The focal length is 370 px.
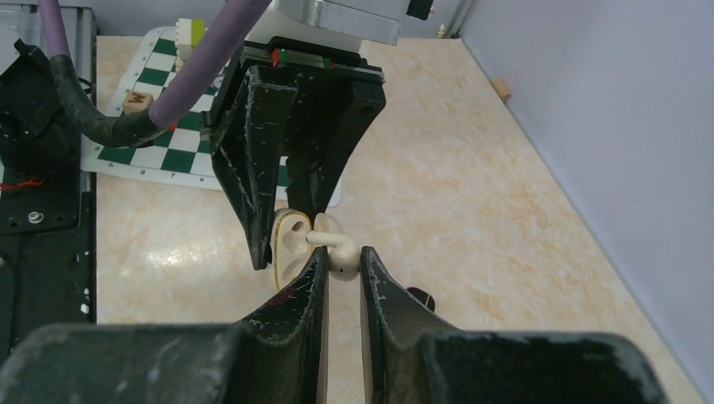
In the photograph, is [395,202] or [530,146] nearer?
[395,202]

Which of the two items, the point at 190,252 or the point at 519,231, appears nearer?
the point at 190,252

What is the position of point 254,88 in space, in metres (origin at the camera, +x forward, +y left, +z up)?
(0.161, 0.045, 0.051)

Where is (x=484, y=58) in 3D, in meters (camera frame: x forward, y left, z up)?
(0.805, -0.283, 0.325)

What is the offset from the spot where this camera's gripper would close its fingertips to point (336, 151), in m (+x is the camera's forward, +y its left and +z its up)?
(0.063, 0.008, 0.051)

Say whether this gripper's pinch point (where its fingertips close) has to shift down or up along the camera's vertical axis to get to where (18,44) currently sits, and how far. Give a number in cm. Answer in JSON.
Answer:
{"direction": "up", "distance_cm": 17.0}

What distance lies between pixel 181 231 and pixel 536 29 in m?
0.700

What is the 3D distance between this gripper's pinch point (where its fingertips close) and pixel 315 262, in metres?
0.030

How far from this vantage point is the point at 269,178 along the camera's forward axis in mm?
200

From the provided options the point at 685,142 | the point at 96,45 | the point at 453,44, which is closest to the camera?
the point at 685,142

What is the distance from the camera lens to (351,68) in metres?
0.188

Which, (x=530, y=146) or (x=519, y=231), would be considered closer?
(x=519, y=231)

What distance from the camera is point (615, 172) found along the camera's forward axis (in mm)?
585

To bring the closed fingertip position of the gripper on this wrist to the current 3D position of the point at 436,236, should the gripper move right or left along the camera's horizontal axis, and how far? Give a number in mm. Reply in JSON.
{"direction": "right", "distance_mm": 118}

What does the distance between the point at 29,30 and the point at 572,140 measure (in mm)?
890

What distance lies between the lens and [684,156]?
496mm

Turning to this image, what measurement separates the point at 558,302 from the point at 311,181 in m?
0.459

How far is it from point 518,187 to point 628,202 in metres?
0.165

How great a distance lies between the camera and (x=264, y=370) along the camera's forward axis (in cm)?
4.6

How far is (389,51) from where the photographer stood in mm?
732

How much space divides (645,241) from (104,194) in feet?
2.523

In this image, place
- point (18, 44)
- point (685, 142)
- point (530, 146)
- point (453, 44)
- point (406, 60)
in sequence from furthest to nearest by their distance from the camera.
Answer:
point (453, 44), point (406, 60), point (530, 146), point (685, 142), point (18, 44)

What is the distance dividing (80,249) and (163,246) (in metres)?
0.084

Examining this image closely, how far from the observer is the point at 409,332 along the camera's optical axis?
0.069 metres

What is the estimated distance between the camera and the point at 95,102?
50.8 centimetres

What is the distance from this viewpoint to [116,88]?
524 mm

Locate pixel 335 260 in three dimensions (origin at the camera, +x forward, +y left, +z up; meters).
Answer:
(0.143, 0.009, -0.022)
